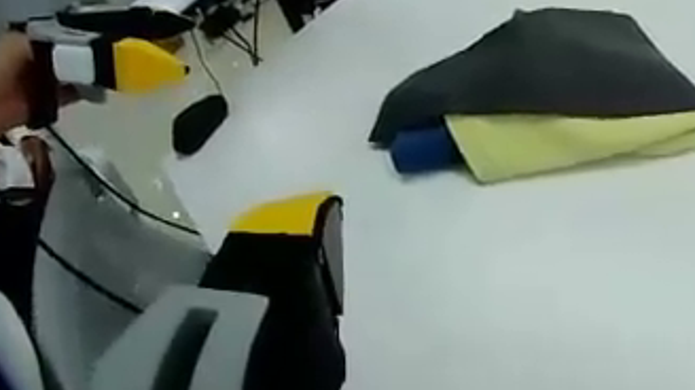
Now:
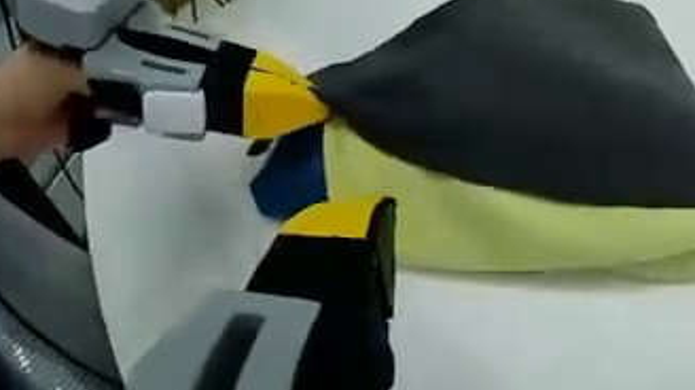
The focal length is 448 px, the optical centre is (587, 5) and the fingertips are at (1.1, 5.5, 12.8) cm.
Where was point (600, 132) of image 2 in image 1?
[616, 81]
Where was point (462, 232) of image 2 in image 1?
[552, 147]
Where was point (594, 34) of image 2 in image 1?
[603, 34]
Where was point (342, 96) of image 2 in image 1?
[459, 85]
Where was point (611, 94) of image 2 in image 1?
[617, 63]
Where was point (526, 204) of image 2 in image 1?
[583, 124]
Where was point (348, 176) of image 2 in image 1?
[471, 133]
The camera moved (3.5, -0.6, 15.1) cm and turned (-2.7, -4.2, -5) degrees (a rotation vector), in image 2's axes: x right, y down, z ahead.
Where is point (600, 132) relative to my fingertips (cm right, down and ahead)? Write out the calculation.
Match in image 1: (616, 81)
Lens distortion: small
With the camera's turn undone = (616, 81) rotated by (2.7, 4.2, 5) degrees = (643, 64)
Parallax in y = 64 - 132 = -68 px
Pixels from centre = 64 - 5 = 59 px
Depth = (focal length * move down - pixels from centre * move ahead) / parallax = (448 * (-0.6) - 59 * 15.1) / (-68) = (-268.8 - 890.9) / (-68) = -1159.7 / (-68) = 17.1 cm
Right of the camera ≈ 0.5 cm
Down from the camera ≈ 5.0 cm
Offset = (right, down, depth) - fingertips = (0.5, 5.0, 17.1) - (1.1, 5.5, 12.8) = (-0.6, -0.5, 4.3) cm
Between the fingers? no
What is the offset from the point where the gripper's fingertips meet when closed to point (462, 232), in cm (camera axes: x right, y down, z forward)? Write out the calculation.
Match in image 1: (552, 147)
Lens distortion: too large to triangulate
Depth ≈ 15.0 cm
Right of the camera ≈ -4.7 cm
Down from the camera ≈ 8.6 cm
Offset = (right, down, depth) - fingertips = (-4.7, 8.6, 15.0) - (1.1, 5.5, 12.8) = (-5.8, 3.1, 2.2) cm
Between the fingers? no
